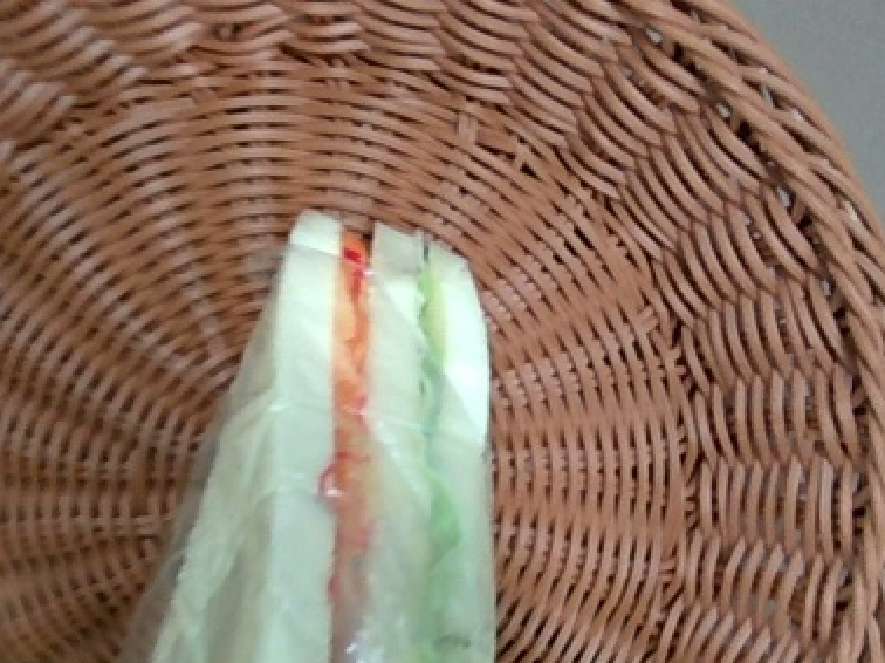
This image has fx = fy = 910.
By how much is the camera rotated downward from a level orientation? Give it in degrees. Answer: 85
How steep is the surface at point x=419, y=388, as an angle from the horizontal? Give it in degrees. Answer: 49
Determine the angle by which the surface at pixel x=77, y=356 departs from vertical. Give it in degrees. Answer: 80
